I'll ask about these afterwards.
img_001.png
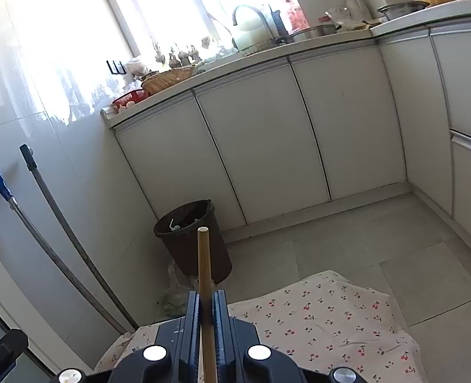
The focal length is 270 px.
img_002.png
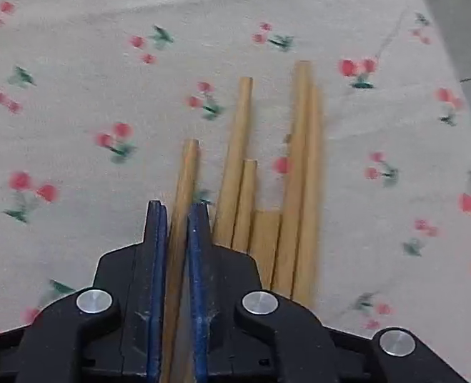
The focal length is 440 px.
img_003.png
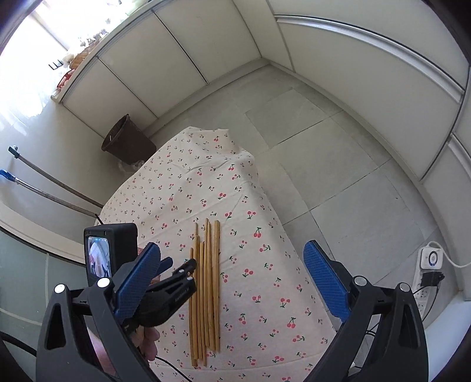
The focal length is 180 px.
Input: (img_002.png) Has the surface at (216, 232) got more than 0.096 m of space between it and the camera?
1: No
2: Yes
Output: 2
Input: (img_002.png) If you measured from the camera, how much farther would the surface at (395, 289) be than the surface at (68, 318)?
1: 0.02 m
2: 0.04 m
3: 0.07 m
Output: 3
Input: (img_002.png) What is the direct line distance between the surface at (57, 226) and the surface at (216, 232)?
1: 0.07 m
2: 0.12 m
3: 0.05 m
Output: 3
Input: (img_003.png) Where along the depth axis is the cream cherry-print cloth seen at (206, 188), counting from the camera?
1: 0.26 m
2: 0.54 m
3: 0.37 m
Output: 3
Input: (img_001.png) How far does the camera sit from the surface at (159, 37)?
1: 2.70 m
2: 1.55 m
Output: 2
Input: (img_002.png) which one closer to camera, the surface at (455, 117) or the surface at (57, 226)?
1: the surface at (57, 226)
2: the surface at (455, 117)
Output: 1
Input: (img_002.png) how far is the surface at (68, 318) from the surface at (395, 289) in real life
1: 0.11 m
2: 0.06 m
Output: 1
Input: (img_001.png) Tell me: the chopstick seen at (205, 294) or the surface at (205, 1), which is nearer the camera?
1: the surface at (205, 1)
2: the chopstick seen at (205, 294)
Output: 2
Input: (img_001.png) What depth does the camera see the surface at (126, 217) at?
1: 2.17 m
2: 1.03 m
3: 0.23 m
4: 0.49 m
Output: 2
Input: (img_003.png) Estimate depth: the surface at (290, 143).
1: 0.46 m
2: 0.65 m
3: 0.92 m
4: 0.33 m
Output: 2
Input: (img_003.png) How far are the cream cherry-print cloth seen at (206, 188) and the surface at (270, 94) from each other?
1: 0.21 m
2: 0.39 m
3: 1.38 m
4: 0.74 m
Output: 4
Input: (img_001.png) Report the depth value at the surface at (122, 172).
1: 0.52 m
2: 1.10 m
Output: 2
